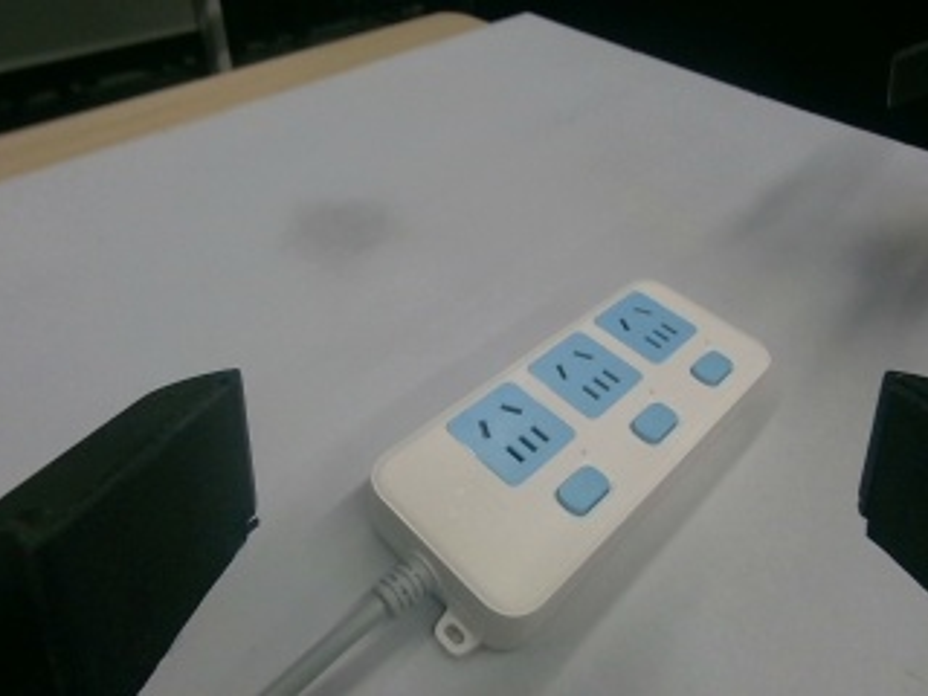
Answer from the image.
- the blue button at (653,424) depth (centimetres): 22.8
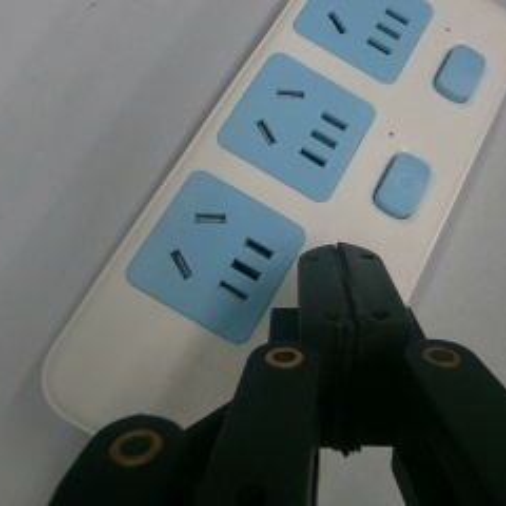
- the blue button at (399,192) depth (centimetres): 12.5
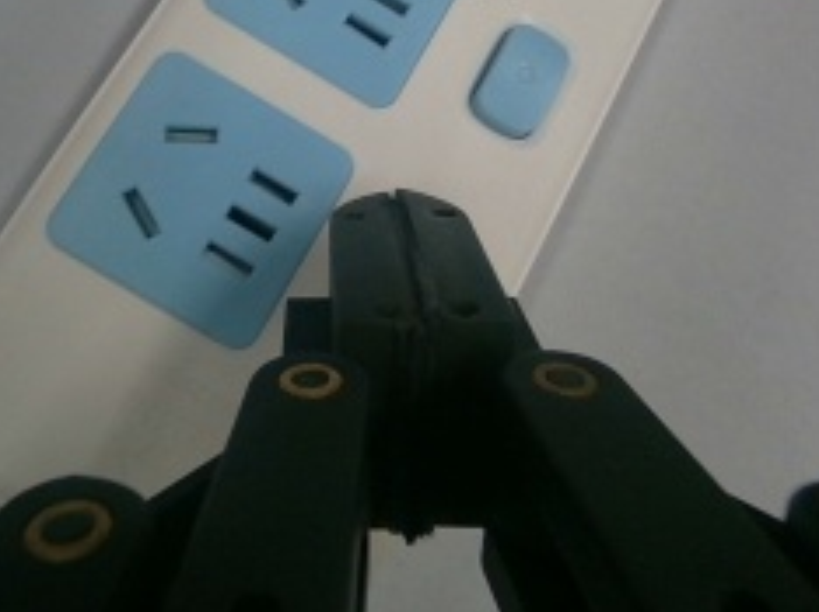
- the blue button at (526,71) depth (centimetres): 12.2
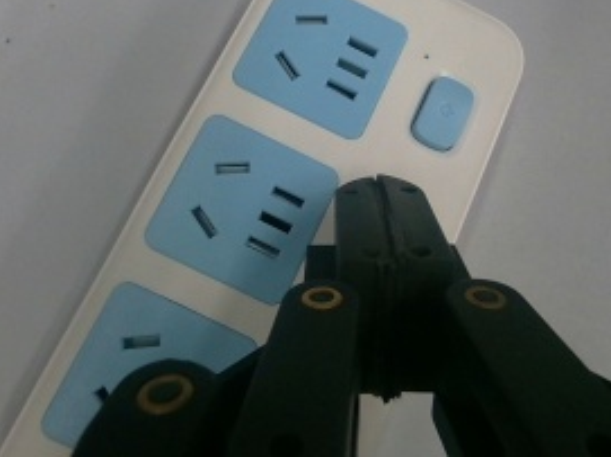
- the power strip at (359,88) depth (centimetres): 12.0
